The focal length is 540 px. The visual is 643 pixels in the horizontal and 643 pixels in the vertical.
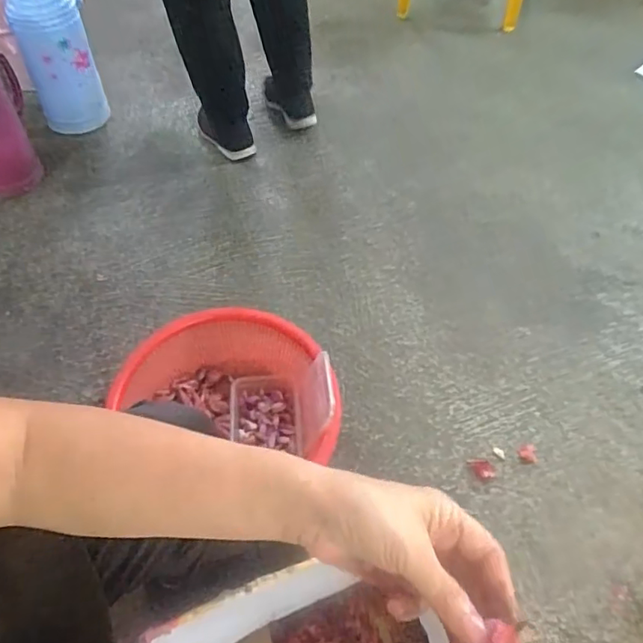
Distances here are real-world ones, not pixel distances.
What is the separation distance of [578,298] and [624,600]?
0.542m

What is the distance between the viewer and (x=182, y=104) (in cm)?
140.5

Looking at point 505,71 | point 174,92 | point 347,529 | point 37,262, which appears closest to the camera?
point 347,529

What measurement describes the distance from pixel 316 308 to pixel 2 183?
77.7 cm

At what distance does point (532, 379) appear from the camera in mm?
986

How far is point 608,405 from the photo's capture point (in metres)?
0.960

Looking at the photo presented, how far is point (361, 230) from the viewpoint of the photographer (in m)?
1.182

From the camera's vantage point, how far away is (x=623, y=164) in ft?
4.444

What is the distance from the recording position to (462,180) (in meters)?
1.283

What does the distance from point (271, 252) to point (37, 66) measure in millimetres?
749

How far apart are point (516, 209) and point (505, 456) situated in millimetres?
581

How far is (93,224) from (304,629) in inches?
35.34

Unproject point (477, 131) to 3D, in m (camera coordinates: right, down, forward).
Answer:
(0.411, -0.505, 1.417)

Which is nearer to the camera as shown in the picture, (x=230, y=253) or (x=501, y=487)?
(x=501, y=487)

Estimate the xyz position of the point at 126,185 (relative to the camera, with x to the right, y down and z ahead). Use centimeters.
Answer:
(-46.0, -32.2, 122.6)

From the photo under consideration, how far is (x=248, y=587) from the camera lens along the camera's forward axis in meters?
0.614

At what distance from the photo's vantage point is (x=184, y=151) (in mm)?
1321

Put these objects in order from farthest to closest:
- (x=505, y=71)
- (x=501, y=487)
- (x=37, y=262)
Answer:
(x=505, y=71) > (x=37, y=262) > (x=501, y=487)

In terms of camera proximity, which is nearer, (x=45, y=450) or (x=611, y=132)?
(x=45, y=450)

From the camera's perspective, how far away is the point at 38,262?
1.086 metres

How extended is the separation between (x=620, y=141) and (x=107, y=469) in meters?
1.531

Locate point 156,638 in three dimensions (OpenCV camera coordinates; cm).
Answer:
(-17.6, 33.7, 58.2)

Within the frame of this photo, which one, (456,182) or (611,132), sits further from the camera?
(611,132)
